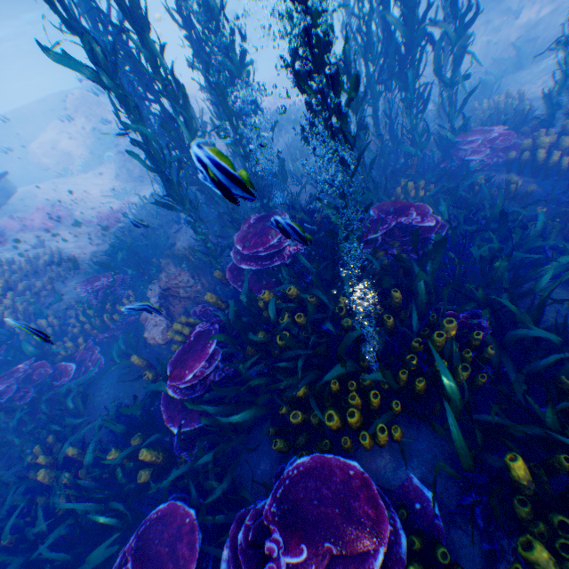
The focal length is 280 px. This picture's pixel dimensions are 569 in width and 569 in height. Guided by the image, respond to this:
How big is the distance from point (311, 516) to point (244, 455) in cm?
169

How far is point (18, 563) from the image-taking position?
3.51 m

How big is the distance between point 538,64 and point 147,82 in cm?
1326

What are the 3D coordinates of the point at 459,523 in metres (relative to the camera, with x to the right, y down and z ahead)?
(1.63, 2.23, 2.65)

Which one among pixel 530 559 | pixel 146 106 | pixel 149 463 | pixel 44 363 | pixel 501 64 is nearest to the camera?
pixel 530 559

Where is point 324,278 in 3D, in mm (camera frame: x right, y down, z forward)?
(691, -99, 4859)

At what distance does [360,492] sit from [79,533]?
13.1 feet

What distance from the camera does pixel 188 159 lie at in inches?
206

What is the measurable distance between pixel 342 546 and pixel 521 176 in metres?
8.19

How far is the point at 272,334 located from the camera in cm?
434

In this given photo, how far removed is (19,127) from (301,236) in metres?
33.8

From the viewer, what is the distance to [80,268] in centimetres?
1023

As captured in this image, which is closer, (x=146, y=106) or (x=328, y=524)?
(x=328, y=524)

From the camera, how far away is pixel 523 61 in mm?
11000

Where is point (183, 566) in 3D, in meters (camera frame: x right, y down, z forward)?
(-1.04, 2.90, 2.92)

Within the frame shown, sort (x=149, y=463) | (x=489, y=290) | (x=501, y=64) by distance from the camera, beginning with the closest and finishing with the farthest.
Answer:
(x=489, y=290) → (x=149, y=463) → (x=501, y=64)

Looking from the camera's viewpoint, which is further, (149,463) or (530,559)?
(149,463)

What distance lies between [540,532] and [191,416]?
3.96m

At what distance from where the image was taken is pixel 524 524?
2309mm

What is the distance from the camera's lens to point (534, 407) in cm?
267

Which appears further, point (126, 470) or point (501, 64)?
point (501, 64)

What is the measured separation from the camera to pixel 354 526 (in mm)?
2342

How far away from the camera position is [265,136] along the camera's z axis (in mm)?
13672
